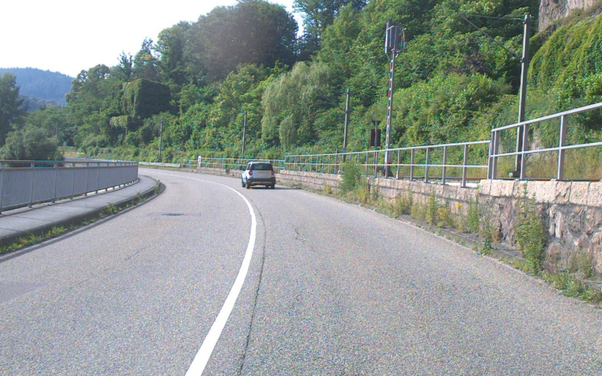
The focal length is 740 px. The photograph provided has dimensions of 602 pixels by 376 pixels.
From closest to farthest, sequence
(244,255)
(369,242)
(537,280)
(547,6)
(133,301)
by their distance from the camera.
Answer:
(133,301) → (537,280) → (244,255) → (369,242) → (547,6)

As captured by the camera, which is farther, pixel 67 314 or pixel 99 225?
pixel 99 225

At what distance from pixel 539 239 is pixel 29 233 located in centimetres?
951

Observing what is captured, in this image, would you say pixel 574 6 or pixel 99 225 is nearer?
pixel 99 225

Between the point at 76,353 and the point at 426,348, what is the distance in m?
2.92

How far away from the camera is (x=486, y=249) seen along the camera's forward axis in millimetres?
12934

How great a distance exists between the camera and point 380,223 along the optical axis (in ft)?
63.4

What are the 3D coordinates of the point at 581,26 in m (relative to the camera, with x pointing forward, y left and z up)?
(48.96, -19.10, 10.53)

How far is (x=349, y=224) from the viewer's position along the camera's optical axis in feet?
61.7

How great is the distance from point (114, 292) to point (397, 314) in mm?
3566

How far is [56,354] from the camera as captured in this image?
6.18m

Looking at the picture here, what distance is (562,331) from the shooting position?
6.87 metres

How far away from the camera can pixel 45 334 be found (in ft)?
22.6

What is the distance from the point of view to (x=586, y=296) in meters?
8.61

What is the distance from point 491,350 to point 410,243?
839cm

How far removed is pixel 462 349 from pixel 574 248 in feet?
15.4

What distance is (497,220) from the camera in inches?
557

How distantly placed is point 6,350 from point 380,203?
63.1ft

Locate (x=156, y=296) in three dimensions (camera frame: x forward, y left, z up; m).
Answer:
(8.85, 1.70, -1.22)

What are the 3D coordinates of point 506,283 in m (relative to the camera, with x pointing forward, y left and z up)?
(9.68, -2.73, -1.21)

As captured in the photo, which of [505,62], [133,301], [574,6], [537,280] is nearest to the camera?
[133,301]

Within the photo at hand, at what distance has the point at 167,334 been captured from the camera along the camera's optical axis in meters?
6.90

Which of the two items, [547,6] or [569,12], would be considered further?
[547,6]
